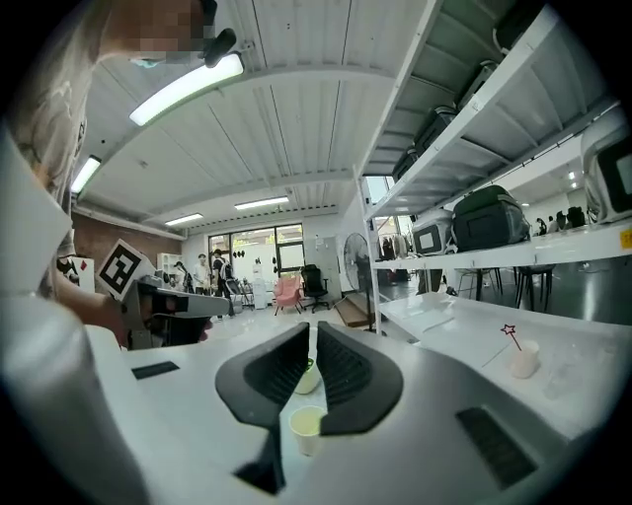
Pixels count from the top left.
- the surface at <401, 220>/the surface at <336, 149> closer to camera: the surface at <336, 149>
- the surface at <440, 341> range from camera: 0.49 meters
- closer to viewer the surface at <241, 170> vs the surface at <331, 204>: the surface at <241, 170>
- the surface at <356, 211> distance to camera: 4.79 meters
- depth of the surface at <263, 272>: 4.46 meters
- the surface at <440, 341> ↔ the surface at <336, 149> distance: 2.73 meters
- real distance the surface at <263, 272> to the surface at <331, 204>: 3.02 meters
